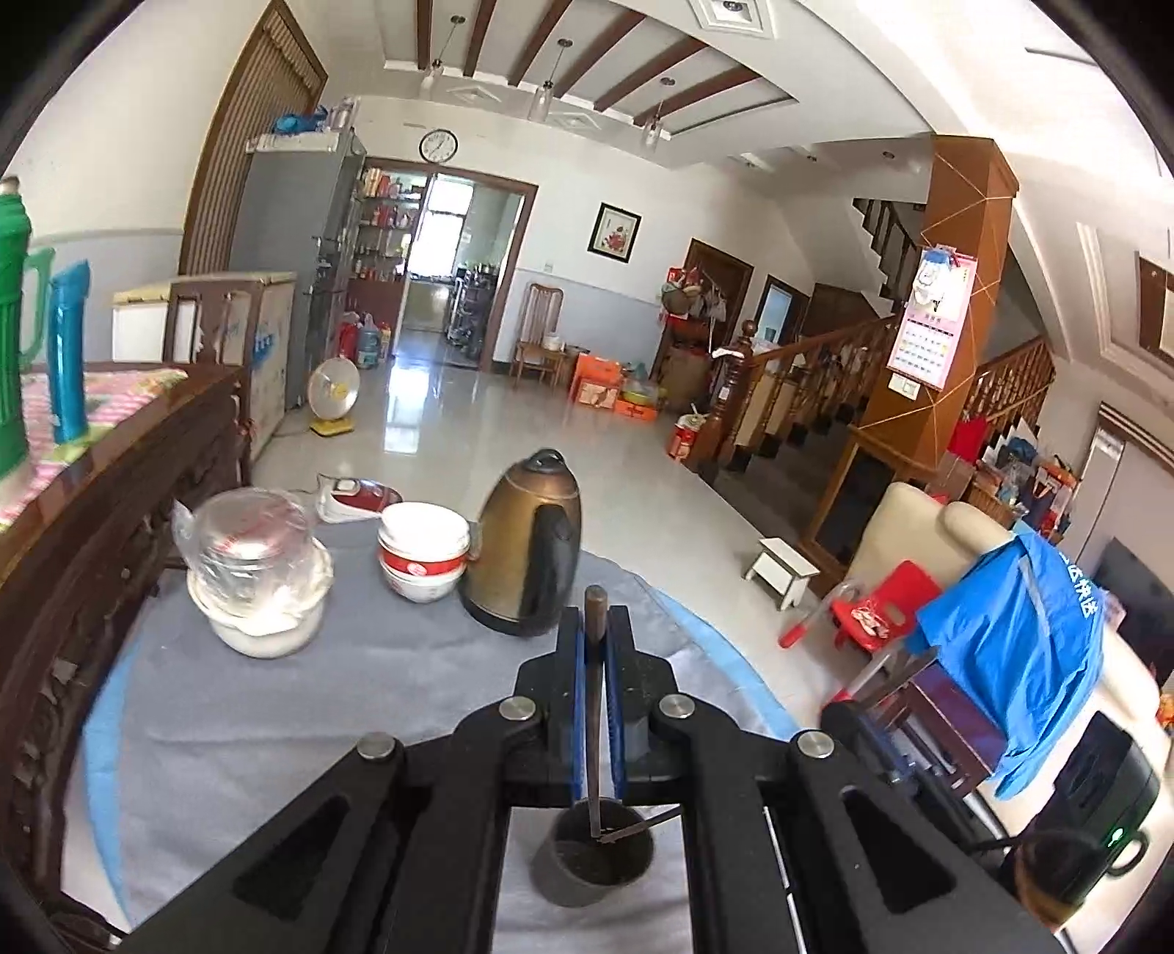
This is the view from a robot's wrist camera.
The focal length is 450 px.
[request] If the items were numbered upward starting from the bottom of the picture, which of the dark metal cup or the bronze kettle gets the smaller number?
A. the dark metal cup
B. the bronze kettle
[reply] A. the dark metal cup
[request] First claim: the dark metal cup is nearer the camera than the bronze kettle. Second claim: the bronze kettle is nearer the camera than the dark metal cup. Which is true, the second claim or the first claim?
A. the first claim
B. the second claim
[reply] A. the first claim
